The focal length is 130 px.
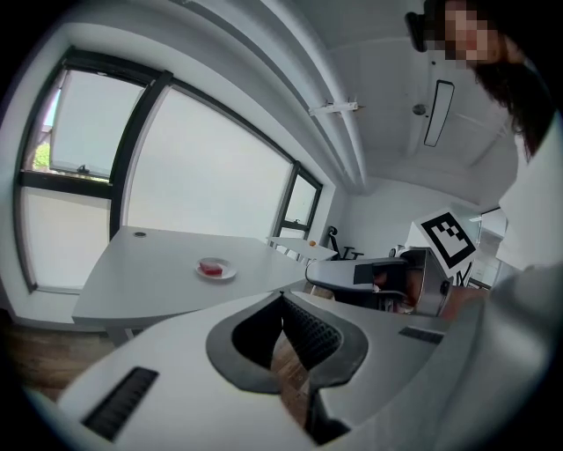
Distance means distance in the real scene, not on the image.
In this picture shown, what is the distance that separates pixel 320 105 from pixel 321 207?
1632mm

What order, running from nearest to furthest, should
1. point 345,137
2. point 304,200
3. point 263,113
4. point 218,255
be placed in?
point 218,255
point 263,113
point 345,137
point 304,200

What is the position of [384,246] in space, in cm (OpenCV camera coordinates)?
(211.8, 40.9, 228.9)

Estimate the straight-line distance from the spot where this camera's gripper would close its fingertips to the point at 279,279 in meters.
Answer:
0.426

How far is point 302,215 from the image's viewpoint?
7.134 feet

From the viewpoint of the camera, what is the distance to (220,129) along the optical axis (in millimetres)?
913

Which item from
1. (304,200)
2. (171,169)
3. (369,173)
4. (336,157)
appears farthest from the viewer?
(369,173)

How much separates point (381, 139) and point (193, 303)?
3623mm

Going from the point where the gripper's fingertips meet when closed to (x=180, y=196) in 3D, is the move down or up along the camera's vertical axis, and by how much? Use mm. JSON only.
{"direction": "up", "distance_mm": 279}

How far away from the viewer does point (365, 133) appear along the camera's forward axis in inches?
85.91

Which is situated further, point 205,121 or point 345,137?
point 345,137

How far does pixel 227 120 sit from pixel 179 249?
1.110 meters

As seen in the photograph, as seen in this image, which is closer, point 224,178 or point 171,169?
point 171,169

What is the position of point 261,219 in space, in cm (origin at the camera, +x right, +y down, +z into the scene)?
(-22.8, -7.6, 157.0)

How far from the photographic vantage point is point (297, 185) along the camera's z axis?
185.0 centimetres

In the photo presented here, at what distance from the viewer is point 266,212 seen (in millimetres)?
1607

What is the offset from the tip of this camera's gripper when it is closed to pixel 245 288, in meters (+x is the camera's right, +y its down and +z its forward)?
(-0.116, 0.140, 0.273)

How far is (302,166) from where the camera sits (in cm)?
175.6

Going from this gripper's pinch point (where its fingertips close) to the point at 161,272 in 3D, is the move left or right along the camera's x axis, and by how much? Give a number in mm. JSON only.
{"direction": "left", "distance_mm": 350}

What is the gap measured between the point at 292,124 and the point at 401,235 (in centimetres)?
277.2

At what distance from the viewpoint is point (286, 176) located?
1.660 m

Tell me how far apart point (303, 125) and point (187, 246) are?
4.684ft

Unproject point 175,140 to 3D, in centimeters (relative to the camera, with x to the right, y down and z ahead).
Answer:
(-75.4, -61.4, 70.4)

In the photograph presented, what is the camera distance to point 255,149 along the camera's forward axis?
122.2cm

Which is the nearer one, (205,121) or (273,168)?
(205,121)

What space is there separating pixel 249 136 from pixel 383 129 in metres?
2.614

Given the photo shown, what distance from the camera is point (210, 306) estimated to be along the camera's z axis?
260mm
